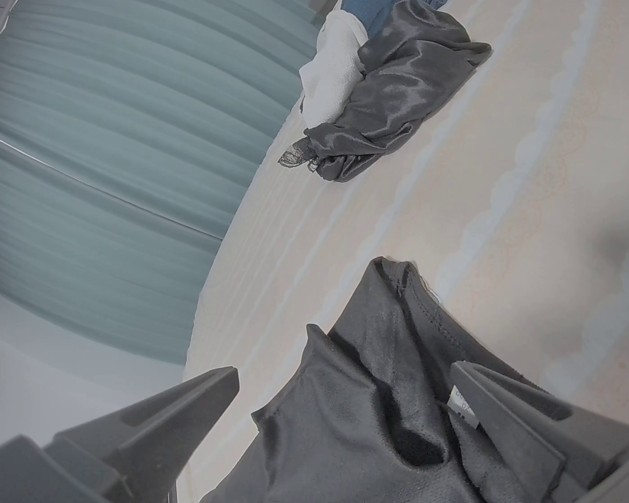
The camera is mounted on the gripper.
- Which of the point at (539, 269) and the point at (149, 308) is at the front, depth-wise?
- Should be the point at (539, 269).
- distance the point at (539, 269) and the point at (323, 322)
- Approximately 6.6 inches.
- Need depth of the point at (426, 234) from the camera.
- That's 5.5 inches.
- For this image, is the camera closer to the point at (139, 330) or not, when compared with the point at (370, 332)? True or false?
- False.
